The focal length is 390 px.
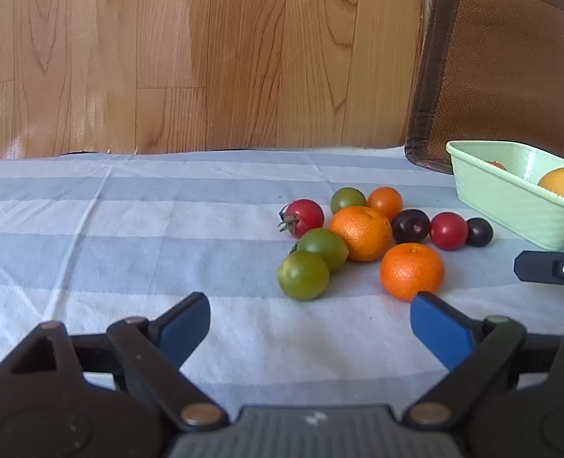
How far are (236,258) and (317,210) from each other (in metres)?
0.067

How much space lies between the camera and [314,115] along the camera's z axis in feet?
1.594

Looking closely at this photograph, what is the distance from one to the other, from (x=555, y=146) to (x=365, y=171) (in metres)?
0.413

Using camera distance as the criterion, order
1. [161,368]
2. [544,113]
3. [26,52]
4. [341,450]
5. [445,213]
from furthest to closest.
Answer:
[544,113] > [26,52] > [445,213] > [161,368] > [341,450]

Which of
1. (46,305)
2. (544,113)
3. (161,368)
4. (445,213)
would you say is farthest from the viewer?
(544,113)

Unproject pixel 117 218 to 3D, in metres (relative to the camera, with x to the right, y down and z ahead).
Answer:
(-0.129, -0.007, 0.284)

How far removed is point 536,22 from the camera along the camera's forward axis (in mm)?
423

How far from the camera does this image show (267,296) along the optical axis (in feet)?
0.718

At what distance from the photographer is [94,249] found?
243mm

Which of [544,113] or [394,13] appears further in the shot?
[544,113]

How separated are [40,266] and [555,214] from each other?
38.4 cm

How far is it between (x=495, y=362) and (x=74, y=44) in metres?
0.508

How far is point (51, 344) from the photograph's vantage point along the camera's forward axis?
8.3cm

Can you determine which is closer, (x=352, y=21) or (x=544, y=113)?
(x=352, y=21)

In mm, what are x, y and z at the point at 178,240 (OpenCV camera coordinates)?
(-72, 8, 263)

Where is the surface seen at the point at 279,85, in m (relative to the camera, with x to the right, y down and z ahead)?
(-0.005, -0.178, 0.460)

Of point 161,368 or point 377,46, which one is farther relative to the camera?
point 377,46

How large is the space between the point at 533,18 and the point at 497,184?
1.124ft

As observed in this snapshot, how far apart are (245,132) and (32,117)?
288mm

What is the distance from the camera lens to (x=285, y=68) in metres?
0.451

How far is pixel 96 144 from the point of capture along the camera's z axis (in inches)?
17.33

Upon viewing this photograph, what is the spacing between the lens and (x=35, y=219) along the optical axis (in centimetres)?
26.9

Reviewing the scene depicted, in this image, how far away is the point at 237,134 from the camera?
0.479 meters
